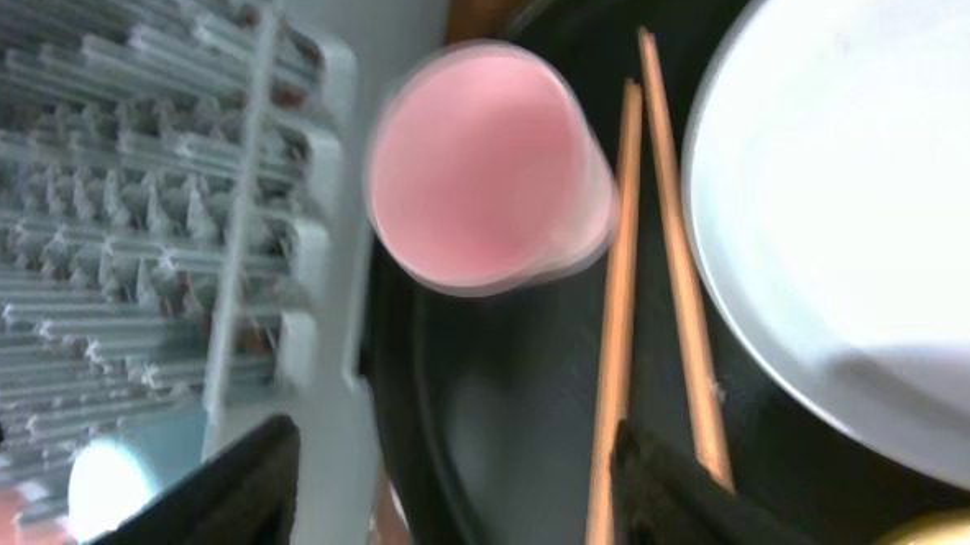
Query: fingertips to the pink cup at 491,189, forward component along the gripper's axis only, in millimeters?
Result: 90 millimeters.
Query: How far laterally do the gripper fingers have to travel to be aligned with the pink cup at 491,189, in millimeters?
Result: Right by 12 millimeters.
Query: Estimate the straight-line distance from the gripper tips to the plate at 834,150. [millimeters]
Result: 178 millimeters.
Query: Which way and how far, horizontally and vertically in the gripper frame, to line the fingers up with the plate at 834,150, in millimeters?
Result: Right by 135 millimeters / up by 25 millimeters.
